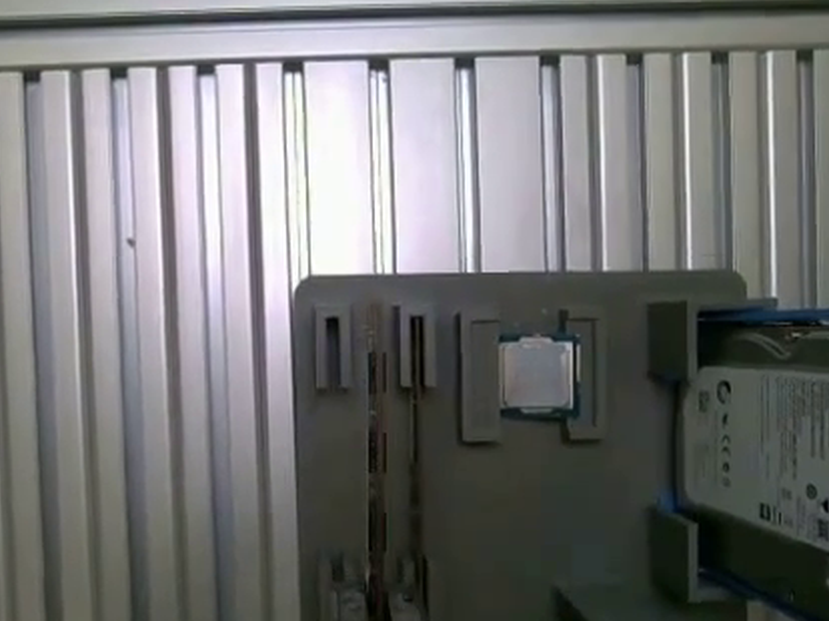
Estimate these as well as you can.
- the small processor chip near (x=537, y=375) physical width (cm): 3
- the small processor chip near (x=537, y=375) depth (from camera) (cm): 35
